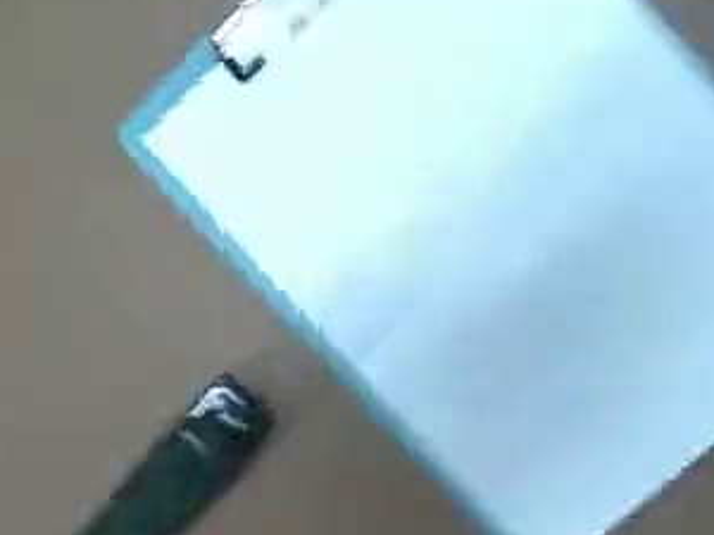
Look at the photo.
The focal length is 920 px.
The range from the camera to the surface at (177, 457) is 15.3 inches.
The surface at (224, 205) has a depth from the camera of 17.7 inches.
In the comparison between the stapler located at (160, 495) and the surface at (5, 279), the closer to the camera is the stapler located at (160, 495).
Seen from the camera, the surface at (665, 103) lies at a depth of 17.4 inches.
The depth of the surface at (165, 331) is 18.0 inches.
